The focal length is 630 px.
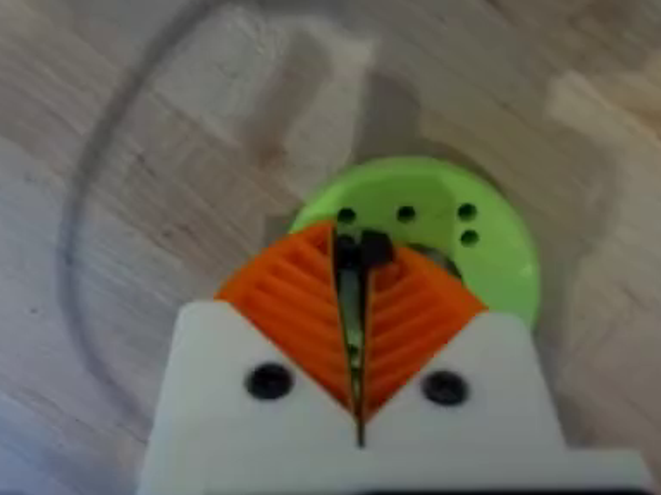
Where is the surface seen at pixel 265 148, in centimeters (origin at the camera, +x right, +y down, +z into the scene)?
(-2.2, -3.3, 21.1)

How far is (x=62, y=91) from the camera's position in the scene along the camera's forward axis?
0.21 meters

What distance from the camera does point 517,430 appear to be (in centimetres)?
13.1

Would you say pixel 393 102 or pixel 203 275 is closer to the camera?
pixel 393 102

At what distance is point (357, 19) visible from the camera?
19.5 centimetres

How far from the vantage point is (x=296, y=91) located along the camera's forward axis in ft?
0.67

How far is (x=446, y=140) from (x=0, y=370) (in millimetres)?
189

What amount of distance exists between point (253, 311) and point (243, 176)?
63 millimetres

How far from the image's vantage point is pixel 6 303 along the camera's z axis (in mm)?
237

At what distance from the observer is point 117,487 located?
26.5cm

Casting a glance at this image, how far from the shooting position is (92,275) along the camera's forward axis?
0.23 meters

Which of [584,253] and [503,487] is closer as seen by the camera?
[503,487]

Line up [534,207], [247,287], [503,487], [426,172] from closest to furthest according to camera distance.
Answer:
[503,487]
[247,287]
[426,172]
[534,207]

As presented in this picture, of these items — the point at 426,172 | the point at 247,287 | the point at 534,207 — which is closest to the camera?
the point at 247,287

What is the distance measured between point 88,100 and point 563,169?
0.16 metres

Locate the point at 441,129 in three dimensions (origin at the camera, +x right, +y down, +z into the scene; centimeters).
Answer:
(3.7, -3.9, 20.6)

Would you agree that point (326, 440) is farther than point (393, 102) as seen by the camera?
No

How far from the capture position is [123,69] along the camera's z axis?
0.20 metres

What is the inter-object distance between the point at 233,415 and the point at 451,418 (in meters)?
0.05

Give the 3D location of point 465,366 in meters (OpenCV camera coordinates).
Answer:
(0.032, 0.029, 0.152)

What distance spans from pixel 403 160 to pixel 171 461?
0.12 meters

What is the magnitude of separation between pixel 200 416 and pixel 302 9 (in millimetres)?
127

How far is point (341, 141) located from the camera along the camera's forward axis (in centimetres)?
20.9
